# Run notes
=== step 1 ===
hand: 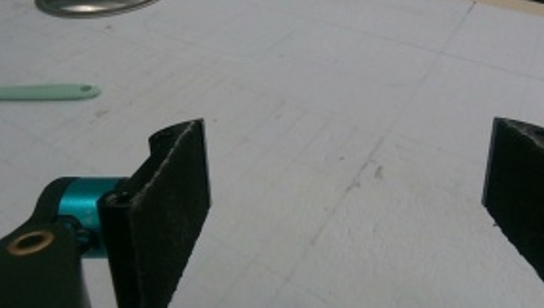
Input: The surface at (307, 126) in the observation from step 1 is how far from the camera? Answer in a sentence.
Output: The camera is separated from the surface at (307, 126) in the observation from step 1 by 28.4 centimetres.
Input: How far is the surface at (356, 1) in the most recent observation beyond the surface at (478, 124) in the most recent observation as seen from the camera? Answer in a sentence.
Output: Compared with the surface at (478, 124) in the most recent observation, the surface at (356, 1) in the most recent observation is farther from the lens by 16.0 centimetres.
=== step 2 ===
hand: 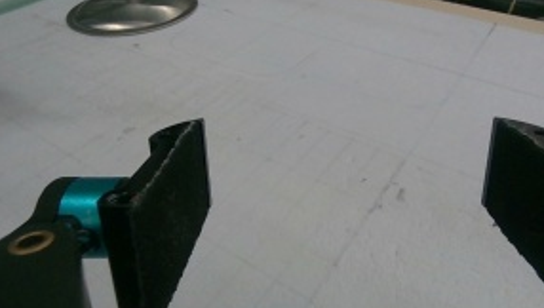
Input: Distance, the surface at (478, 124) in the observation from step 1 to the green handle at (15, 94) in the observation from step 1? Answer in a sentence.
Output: Between the surface at (478, 124) in the observation from step 1 and the green handle at (15, 94) in the observation from step 1, the distance is 33.9 centimetres.
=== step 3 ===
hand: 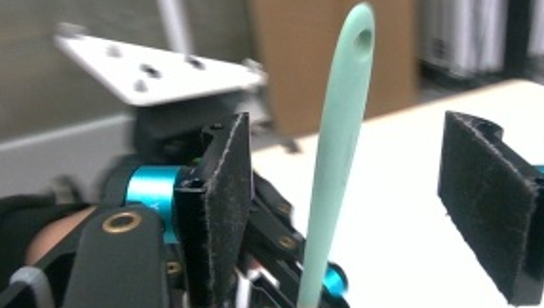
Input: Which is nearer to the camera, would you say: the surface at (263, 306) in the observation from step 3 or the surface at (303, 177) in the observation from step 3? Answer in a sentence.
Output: Of the surface at (303, 177) in the observation from step 3 and the surface at (263, 306) in the observation from step 3, the one nearer the lens is the surface at (263, 306) in the observation from step 3.
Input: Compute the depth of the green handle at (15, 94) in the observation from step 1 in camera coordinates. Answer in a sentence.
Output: The camera is separated from the green handle at (15, 94) in the observation from step 1 by 32.3 centimetres.
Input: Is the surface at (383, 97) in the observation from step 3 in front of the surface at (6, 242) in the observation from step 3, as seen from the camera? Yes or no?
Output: No.
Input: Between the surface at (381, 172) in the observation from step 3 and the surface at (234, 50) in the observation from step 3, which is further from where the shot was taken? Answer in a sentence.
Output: Between the surface at (381, 172) in the observation from step 3 and the surface at (234, 50) in the observation from step 3, the one that lies farther from the camera is the surface at (234, 50) in the observation from step 3.
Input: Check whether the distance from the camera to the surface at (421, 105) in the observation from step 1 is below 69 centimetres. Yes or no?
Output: Yes.
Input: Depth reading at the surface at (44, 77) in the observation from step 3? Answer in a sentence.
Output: The picture puts the surface at (44, 77) in the observation from step 3 at a depth of 236.5 centimetres.
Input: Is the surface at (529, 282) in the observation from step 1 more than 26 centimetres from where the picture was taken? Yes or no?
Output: No.
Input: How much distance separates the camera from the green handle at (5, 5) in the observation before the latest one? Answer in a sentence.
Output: The green handle at (5, 5) in the observation before the latest one appears at a camera distance of 52.9 centimetres.
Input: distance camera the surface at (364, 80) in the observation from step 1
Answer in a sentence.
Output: Seen from the camera, the surface at (364, 80) in the observation from step 1 lies at a depth of 32.1 centimetres.
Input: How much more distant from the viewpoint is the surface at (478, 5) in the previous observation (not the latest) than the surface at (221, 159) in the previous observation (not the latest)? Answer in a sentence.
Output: The difference in camera distance, the surface at (478, 5) in the previous observation (not the latest) minus the surface at (221, 159) in the previous observation (not the latest), is 77.7 centimetres.
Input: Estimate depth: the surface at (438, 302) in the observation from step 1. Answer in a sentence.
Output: As far as I can tell, the surface at (438, 302) in the observation from step 1 is 18.7 centimetres from the camera.
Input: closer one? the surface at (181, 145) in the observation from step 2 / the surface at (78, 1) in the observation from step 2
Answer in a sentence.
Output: Checking the surface at (181, 145) in the observation from step 2 against the surface at (78, 1) in the observation from step 2, the one with less depth is the surface at (181, 145) in the observation from step 2.
